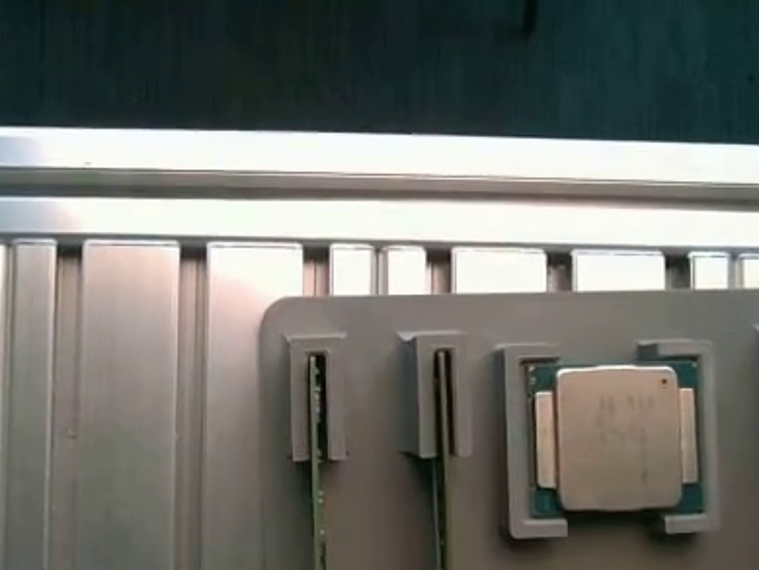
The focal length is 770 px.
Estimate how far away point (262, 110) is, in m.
1.099
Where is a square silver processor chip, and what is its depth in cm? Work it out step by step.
Position in the image: (619, 416)
Edges: (618, 367), (618, 510)
Size in the image = 510 − 367 = 143 px
True size ≈ 4.2 cm
Depth = focal length × true size ÷ size in the image = 770 × 4.2 ÷ 143 = 22.6 cm
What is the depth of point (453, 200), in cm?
25.7
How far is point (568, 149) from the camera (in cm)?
25.5
